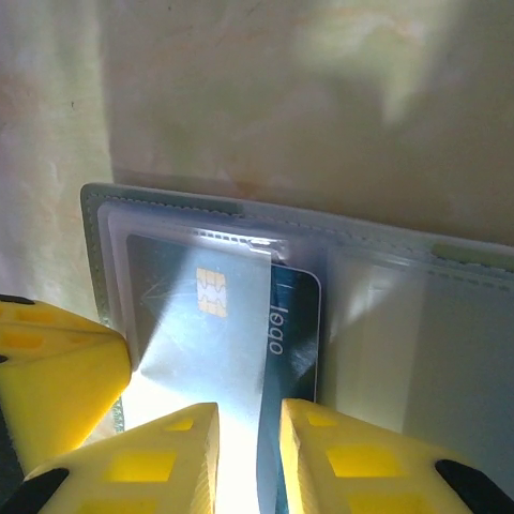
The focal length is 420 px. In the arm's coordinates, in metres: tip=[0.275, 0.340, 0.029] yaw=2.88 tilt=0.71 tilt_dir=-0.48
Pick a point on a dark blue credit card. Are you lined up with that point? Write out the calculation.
Dark blue credit card: at (290, 321)
Going straight down, the gripper lands at: (269, 406)
Offset right in the picture ≈ 0.006 m
Offset up in the picture ≈ 0.023 m
Picture right, in the arm's axes = (cos(yaw), sin(yaw)) = (cos(2.88), sin(2.88)) = (-0.966, 0.259)
Picture up, in the arm's axes = (-sin(yaw), cos(yaw)) = (-0.259, -0.966)
Move = offset right × picture right + offset up × picture up = 0.006 × (-0.966, 0.259) + 0.023 × (-0.259, -0.966) = (-0.012, -0.021) m
Target = tip + move = (0.275, 0.340) + (-0.012, -0.021) = (0.263, 0.319) m
Distance to move = √((-0.012)² + (-0.021)²) = 0.024 m
Lined up (within 0.02 m)? 0.024 ≥ 0.02, so no
